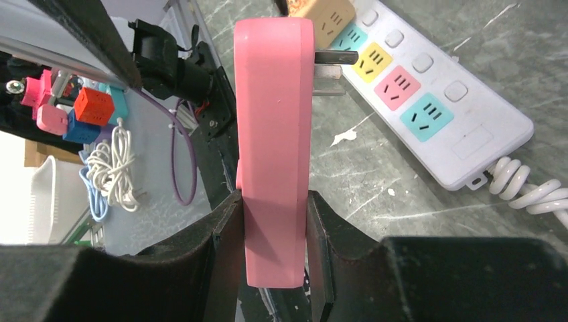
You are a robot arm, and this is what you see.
The longest visible dimension of the pink block at pixel <274, 43> is 12.6 centimeters.
The width across the pink block at pixel <274, 43> works out to 2.9 centimeters.
Measured from the camera, the closer of the pink block at pixel <274, 43> and the plug at pixel <330, 13> is the pink block.
